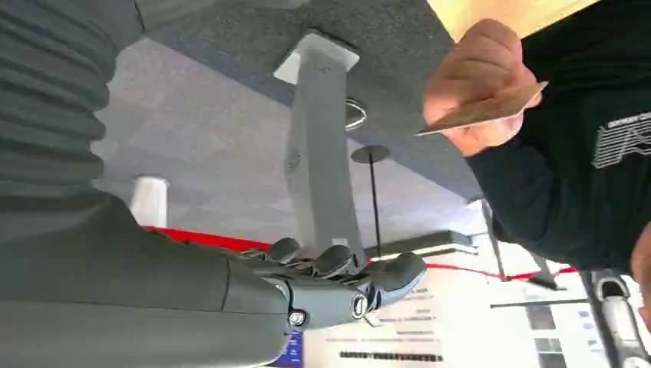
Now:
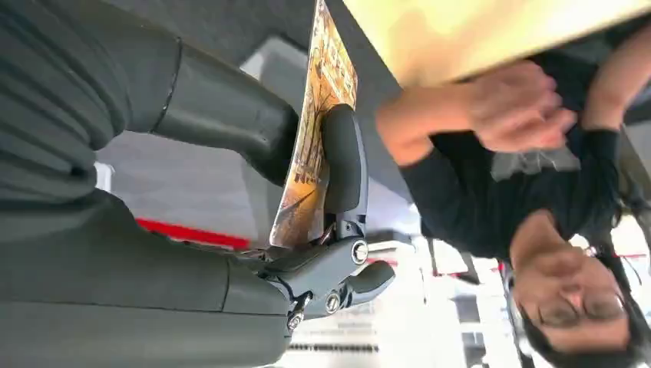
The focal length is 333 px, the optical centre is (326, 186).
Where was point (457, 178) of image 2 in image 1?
[544, 167]
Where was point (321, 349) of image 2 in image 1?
[380, 358]
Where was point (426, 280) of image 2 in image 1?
[491, 284]
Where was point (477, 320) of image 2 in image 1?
[552, 326]
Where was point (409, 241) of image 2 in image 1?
[469, 242]
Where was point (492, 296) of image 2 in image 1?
[569, 301]
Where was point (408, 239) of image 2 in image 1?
[468, 240]
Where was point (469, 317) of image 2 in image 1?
[542, 323]
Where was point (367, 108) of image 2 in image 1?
[415, 100]
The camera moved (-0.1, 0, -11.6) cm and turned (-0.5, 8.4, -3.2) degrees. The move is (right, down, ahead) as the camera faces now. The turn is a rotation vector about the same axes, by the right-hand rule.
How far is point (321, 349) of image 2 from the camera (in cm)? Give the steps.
Same point in image 1: (380, 358)
Lens distortion: small
Without the rotation = (380, 358) rotated by (0.5, -8.4, 3.2) degrees = (321, 354)
Disparity in y = 354 − 349 = 5 px, too small to triangulate
Depth by eye ≈ 466.6 cm
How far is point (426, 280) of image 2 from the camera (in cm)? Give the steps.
Same point in image 1: (491, 284)
Lens distortion: small
Without the rotation = (491, 284) rotated by (0.5, -8.4, 3.2) degrees = (428, 283)
Disparity in y = 283 − 280 = 3 px, too small to triangulate
Depth by eye ≈ 487.6 cm
